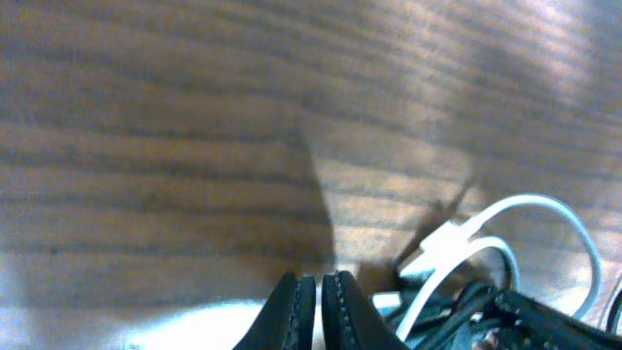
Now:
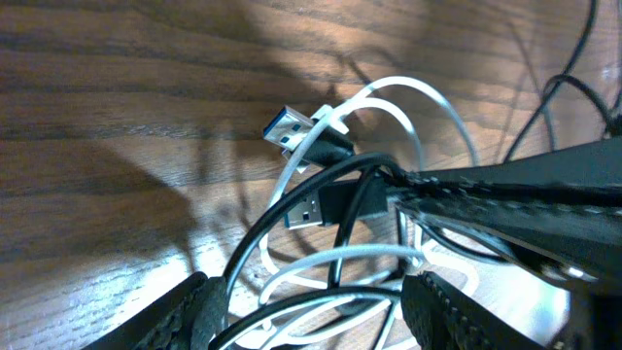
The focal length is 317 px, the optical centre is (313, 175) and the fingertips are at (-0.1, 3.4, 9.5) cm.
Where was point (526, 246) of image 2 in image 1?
out of view
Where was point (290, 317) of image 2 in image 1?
out of view
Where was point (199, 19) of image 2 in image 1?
[335, 148]
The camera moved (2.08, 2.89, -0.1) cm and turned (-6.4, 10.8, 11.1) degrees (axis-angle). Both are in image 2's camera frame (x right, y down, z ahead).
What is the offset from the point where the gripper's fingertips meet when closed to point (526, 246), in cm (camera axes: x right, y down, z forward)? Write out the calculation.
Same point in image 1: out of view, so can't triangulate
Estimated depth ≈ 10.1 cm
Right of the camera = (x - centre x) · depth / focal length = (526 - 313) · 10.1 / 317 = 6.8 cm
Down from the camera = (y - centre y) · depth / focal length = (246 - 175) · 10.1 / 317 = 2.3 cm
Offset = (right, down, depth) - fingertips = (6.8, 2.3, 10.1) - (-0.1, 3.4, 9.5) = (6.9, -1.1, 0.6) cm
Is that point where the fingertips would close? no
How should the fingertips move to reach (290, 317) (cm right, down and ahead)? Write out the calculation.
Same point in image 1: out of view, so can't triangulate
Estimated depth ≈ 13.2 cm
Right of the camera = (x - centre x) · depth / focal length = (290 - 313) · 13.2 / 317 = -1.0 cm
Down from the camera = (y - centre y) · depth / focal length = (317 - 175) · 13.2 / 317 = 5.9 cm
Offset = (right, down, depth) - fingertips = (-1.0, 5.9, 13.2) - (-0.1, 3.4, 9.5) = (-0.9, 2.5, 3.7) cm
Is that point where the fingertips would close? no
